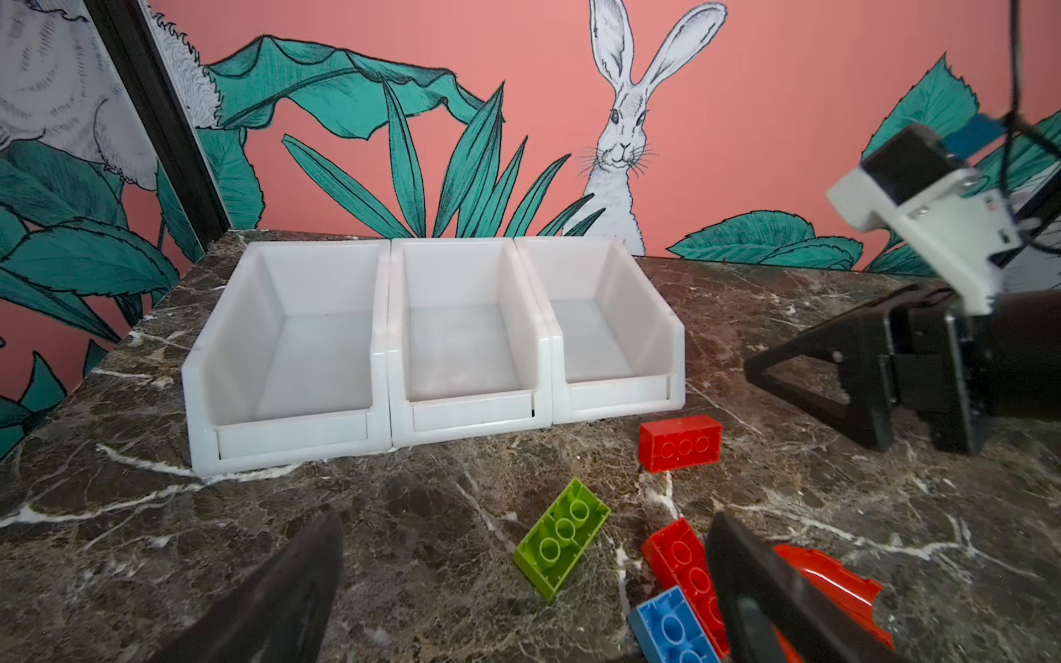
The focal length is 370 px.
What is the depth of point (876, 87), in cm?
47.1
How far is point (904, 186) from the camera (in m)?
0.189
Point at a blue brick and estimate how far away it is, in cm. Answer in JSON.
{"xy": [665, 625], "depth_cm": 21.7}
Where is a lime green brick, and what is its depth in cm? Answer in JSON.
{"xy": [554, 544], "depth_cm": 23.9}
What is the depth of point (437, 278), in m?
0.395
